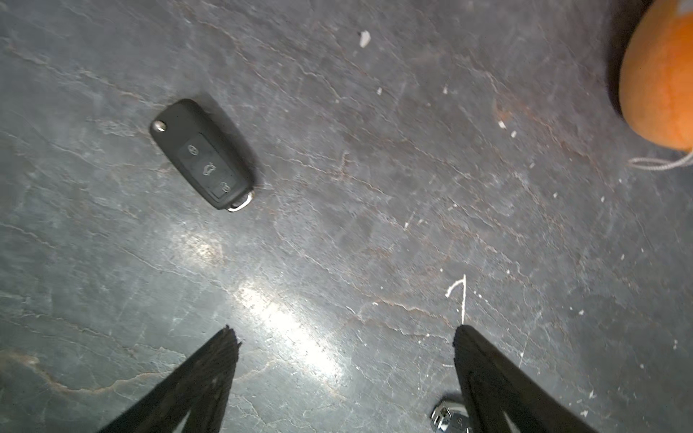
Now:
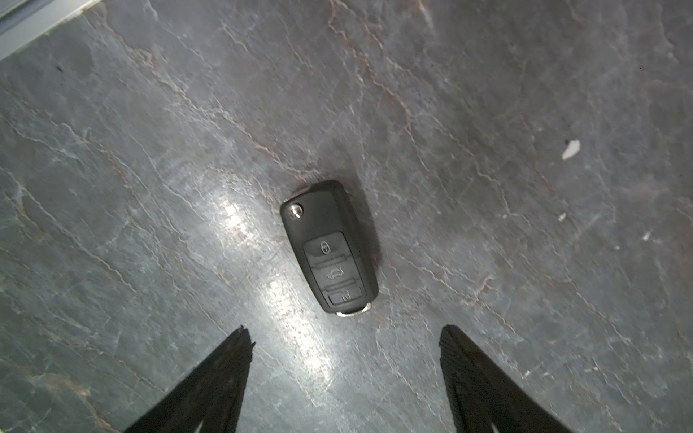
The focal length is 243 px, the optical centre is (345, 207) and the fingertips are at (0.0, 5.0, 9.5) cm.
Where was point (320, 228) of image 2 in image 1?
[184, 135]
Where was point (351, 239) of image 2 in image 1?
[213, 139]
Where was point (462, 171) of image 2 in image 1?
[292, 74]
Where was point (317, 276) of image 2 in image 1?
[195, 176]
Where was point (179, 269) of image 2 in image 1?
[88, 215]
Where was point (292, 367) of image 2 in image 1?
[215, 277]
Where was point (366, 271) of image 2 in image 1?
[233, 162]
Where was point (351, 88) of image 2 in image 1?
[183, 29]
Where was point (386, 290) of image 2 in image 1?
[269, 185]
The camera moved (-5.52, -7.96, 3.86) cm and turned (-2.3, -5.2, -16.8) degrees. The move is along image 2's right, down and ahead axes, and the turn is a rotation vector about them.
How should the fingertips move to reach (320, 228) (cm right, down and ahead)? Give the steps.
In image 1: (184, 135)
Lens distortion: small
Without the rotation = (184, 135) rotated by (2.3, 5.2, 16.8) degrees = (239, 89)
Parallax in y = 89 - 228 = -139 px
Pixels from centre = 89 - 207 = -118 px
Depth = (focal length * move down - pixels from centre * move ahead) / parallax = (243 * (-7.96) - (-118) * 3.86) / (-139) = (-1934.28 - (-455.48)) / (-139) = -1478.8 / (-139) = 10.6 cm
Right of the camera = (x - centre x) * depth / focal length = (320 - 345) * 10.6 / 243 = -1.1 cm
Down from the camera = (y - centre y) * depth / focal length = (228 - 207) * 10.6 / 243 = 0.9 cm
From the fingertips = (right, down, depth) - fingertips = (-1.1, 0.9, 10.6) - (0.0, 5.0, 9.5) = (-1.1, -4.1, 1.1) cm
Would closing now pinch that exact spot? no
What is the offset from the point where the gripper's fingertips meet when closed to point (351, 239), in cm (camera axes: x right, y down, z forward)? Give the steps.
In image 1: (213, 139)
Lens distortion: small
Without the rotation = (213, 139) rotated by (2.3, 5.2, 16.8) degrees = (264, 100)
Parallax in y = 100 - 239 = -139 px
Pixels from centre = 100 - 207 = -107 px
Depth = (focal length * move down - pixels from centre * move ahead) / parallax = (243 * (-7.96) - (-107) * 3.86) / (-139) = (-1934.28 - (-413.02)) / (-139) = -1521.26 / (-139) = 10.9 cm
Right of the camera: about 0.2 cm
Down from the camera: about 1.3 cm
From the fingertips = (right, down, depth) - fingertips = (0.2, 1.3, 10.9) - (0.0, 5.0, 9.5) = (0.2, -3.7, 1.4) cm
Would closing now pinch that exact spot? no
